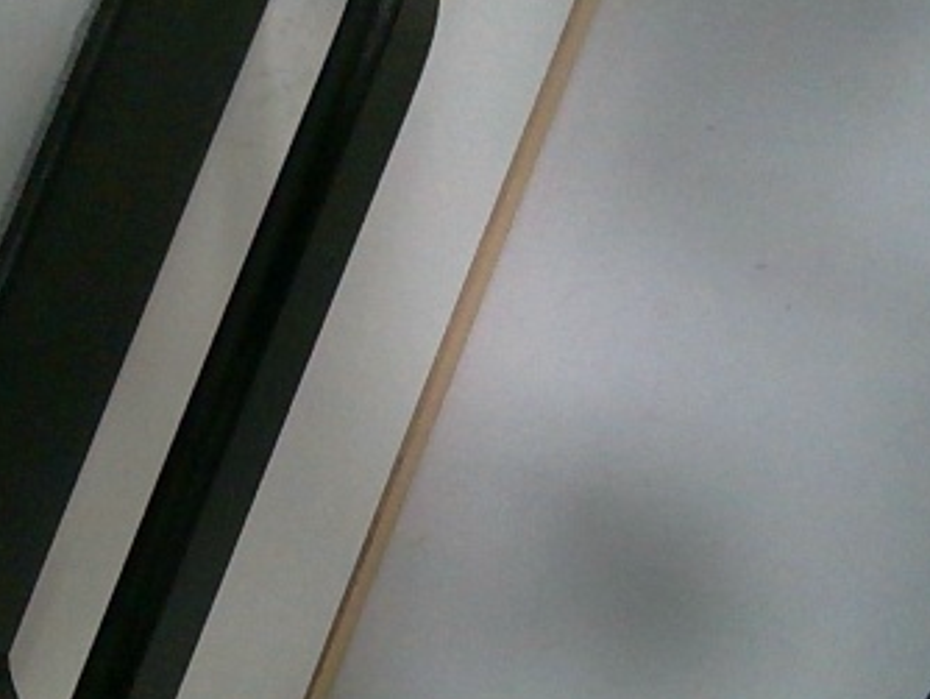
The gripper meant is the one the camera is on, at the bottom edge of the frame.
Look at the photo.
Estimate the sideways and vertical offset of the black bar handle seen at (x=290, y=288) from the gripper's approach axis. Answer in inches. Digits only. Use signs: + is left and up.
0.6, 0.8

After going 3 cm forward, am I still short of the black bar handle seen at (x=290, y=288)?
yep

